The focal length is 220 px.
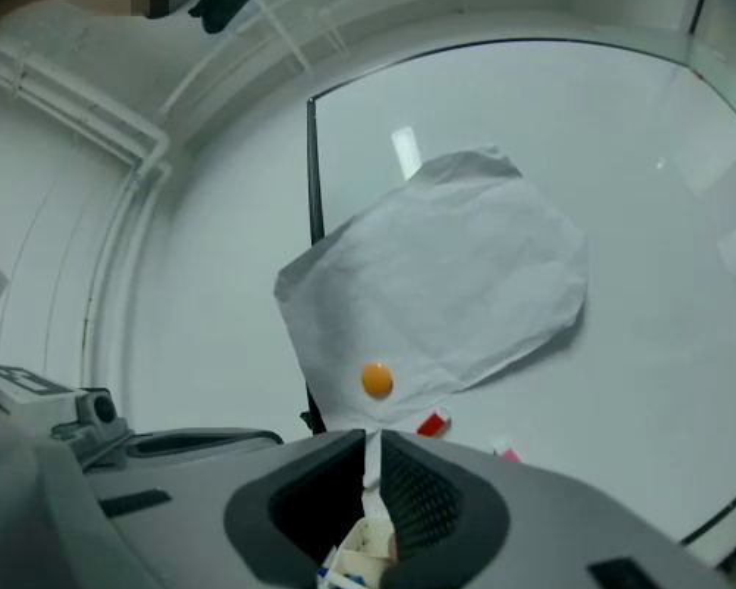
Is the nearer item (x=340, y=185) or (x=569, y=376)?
(x=569, y=376)

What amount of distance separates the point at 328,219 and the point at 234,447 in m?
0.268

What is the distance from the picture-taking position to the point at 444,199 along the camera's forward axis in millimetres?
216

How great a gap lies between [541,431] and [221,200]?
1.635 metres

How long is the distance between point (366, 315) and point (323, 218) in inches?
6.03

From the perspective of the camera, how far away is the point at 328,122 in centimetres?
37.2

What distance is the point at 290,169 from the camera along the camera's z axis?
972 millimetres

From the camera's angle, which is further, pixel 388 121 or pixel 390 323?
pixel 388 121

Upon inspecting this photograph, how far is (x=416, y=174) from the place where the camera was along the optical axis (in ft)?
0.763

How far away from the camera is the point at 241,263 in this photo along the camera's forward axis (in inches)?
34.36

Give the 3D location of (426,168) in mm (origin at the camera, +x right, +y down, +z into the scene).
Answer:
(63, -139, 225)

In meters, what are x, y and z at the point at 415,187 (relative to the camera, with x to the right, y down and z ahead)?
(0.051, -0.118, 0.232)

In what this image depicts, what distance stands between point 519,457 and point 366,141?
43.0cm

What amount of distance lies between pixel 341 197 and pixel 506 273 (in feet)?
0.729

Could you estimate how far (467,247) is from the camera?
0.644 ft

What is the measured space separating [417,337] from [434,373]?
0.037 meters

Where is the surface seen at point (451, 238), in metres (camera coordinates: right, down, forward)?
(0.080, -0.054, 0.205)

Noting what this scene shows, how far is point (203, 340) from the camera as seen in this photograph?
83.1cm

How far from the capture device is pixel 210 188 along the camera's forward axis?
1.344 meters

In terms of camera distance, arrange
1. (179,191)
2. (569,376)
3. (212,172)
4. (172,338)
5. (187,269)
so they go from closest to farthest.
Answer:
(569,376)
(172,338)
(187,269)
(212,172)
(179,191)

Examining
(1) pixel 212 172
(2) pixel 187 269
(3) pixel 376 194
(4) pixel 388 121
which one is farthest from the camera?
(1) pixel 212 172

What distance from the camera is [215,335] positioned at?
803 millimetres

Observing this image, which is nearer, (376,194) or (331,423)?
(331,423)
